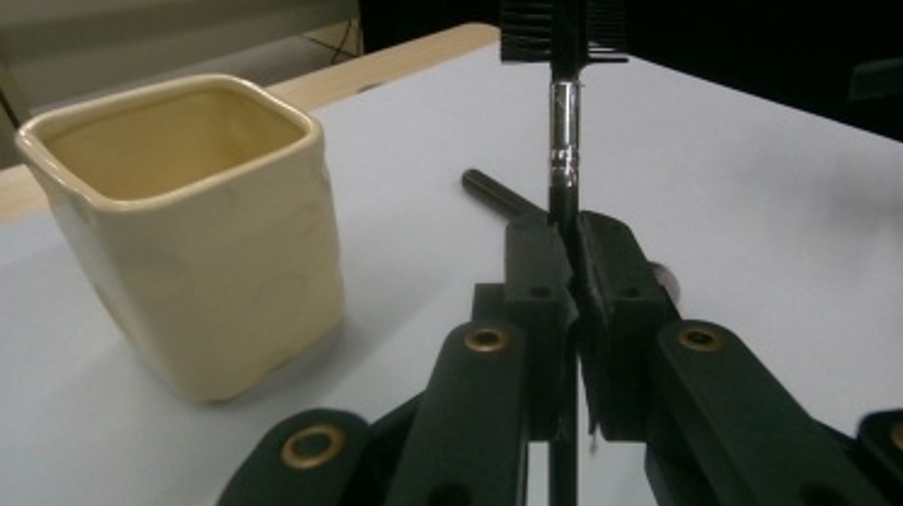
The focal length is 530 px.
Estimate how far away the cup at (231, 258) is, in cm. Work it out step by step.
True span ≈ 12.6 cm
Opposite edges: (144, 89), (284, 360)
Apparent span = √((284 - 144)² + (360 - 89)²) = 305 px
Depth = focal length × true span / apparent span = 530 × 12.6 / 305 = 21.9 cm
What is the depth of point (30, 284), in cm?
26.4
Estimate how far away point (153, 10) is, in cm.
128.3
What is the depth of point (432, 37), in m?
0.647
